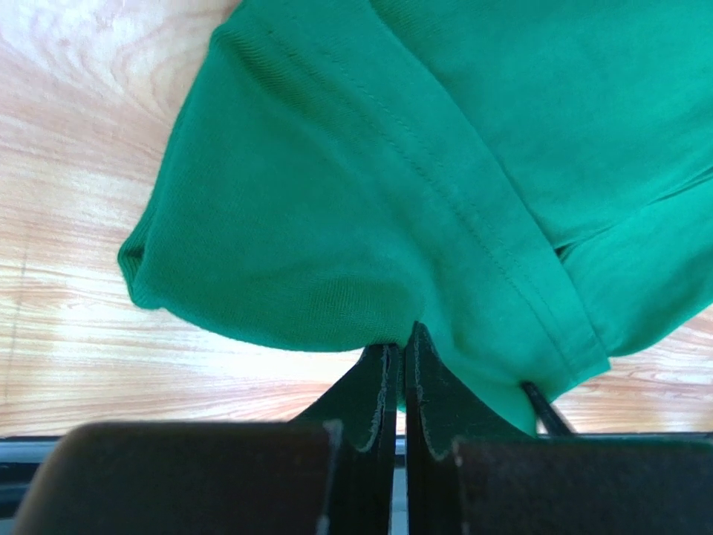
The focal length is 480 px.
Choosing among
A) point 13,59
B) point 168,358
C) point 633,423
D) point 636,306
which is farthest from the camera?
point 633,423

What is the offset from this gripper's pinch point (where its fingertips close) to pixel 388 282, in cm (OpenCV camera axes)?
(-0.4, -1.5, 1.3)

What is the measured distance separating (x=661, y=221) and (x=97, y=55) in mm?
203

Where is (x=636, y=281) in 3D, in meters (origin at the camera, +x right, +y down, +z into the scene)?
(0.131, 0.006, 0.213)

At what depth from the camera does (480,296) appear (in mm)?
190

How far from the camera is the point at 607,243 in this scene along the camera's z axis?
19.4cm

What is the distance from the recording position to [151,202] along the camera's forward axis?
134mm

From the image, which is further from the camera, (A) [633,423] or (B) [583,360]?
(A) [633,423]

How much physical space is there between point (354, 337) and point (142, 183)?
76 mm

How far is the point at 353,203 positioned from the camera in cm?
14.8

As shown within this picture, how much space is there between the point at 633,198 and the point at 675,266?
0.064m

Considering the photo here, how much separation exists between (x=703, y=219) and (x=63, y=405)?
275 mm

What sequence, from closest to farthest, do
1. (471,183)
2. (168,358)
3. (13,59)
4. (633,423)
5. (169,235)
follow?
(13,59) → (169,235) → (471,183) → (168,358) → (633,423)

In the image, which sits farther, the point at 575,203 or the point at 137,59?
the point at 575,203

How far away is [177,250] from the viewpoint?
136 mm

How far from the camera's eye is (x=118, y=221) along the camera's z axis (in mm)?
145

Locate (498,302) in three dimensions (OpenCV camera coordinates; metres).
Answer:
(0.059, 0.014, 0.195)

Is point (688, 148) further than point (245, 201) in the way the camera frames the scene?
Yes

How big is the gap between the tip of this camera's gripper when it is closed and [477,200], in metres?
0.052

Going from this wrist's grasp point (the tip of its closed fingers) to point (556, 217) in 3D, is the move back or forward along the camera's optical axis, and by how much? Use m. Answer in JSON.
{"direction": "forward", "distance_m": 0.023}

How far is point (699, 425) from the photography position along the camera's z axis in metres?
0.399

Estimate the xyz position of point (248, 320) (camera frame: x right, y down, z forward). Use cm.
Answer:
(-3.2, 1.6, 15.0)

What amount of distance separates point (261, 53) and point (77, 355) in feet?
0.421

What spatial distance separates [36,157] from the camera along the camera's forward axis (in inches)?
5.01

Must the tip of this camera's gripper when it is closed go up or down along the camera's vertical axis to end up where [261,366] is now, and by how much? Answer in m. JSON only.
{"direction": "down", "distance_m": 0.021}

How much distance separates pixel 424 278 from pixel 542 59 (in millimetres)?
80

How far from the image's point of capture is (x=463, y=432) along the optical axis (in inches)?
2.76
